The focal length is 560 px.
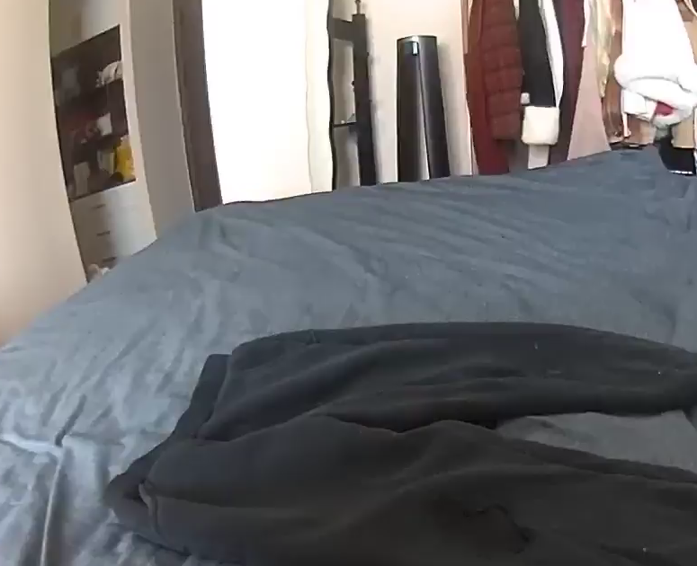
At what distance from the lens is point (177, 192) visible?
3653 millimetres

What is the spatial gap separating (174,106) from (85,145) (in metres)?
0.743

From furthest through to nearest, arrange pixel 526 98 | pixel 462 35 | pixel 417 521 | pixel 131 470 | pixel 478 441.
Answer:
pixel 462 35 → pixel 526 98 → pixel 131 470 → pixel 478 441 → pixel 417 521

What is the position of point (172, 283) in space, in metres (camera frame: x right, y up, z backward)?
(-0.344, 0.015, -1.055)

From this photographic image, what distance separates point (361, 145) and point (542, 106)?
745 millimetres

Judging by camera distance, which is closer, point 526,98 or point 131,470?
point 131,470

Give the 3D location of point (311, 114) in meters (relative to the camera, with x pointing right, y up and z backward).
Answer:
(-0.163, 0.635, -2.034)

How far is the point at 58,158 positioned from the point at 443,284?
2519 millimetres

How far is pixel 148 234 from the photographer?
11.508ft

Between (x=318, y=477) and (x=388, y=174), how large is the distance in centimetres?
178.4

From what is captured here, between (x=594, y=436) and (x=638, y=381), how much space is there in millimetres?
87

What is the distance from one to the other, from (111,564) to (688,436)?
18.21 inches

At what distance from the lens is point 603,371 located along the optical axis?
0.472 meters

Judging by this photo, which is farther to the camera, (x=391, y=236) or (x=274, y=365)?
(x=391, y=236)

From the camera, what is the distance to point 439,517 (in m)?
0.306

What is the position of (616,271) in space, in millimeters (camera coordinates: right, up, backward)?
(387, 30, -756)

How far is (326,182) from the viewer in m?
2.072

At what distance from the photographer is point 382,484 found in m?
0.355

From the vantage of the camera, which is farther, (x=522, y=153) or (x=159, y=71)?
(x=159, y=71)

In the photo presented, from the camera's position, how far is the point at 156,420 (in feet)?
1.790

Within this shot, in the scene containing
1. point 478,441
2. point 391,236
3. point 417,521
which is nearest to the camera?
point 417,521

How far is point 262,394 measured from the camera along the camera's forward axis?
503 millimetres

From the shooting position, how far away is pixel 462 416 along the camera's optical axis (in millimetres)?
436
